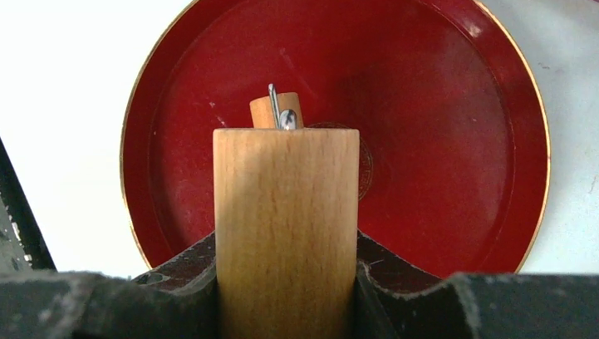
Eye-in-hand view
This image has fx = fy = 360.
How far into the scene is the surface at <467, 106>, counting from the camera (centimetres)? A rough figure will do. 27
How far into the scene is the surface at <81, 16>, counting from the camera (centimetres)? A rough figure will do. 28
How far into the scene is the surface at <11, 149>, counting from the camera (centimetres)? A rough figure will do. 29
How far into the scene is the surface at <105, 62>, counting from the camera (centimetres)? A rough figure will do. 28
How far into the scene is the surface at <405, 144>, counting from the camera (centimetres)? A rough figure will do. 27
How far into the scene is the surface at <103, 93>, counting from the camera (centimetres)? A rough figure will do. 28
